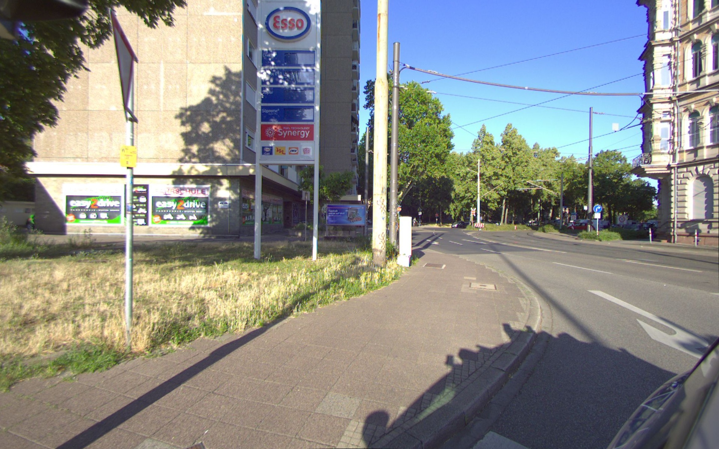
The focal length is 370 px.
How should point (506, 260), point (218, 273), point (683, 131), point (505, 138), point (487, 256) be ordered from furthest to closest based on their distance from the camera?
1. point (505, 138)
2. point (683, 131)
3. point (487, 256)
4. point (506, 260)
5. point (218, 273)

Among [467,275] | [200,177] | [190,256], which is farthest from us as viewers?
[200,177]

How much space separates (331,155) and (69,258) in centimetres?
3911

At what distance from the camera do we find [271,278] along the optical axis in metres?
6.77

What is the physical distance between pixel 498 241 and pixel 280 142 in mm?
18124

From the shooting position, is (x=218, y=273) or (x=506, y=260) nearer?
(x=218, y=273)

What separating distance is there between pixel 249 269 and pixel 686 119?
2919cm

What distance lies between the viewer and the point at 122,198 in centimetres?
2229

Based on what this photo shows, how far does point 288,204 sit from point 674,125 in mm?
31305

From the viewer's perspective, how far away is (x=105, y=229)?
22309 mm

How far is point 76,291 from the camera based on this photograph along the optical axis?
545 cm

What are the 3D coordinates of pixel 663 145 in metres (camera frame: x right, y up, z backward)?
(20.56, 4.78, -24.75)

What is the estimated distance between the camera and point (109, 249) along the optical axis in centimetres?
1092

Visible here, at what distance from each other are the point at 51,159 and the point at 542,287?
26972 millimetres

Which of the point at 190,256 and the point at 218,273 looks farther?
the point at 190,256

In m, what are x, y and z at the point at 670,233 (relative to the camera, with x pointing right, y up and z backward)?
(21.82, -0.89, -25.70)

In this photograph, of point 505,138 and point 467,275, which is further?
point 505,138

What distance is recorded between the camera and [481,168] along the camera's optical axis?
2345 inches

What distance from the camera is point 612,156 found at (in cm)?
7507

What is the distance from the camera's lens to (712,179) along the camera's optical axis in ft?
73.0

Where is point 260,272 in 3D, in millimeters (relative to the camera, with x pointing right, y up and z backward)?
(-1935, -1030, -7633)

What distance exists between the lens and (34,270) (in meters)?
7.08

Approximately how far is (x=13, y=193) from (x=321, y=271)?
5964 millimetres
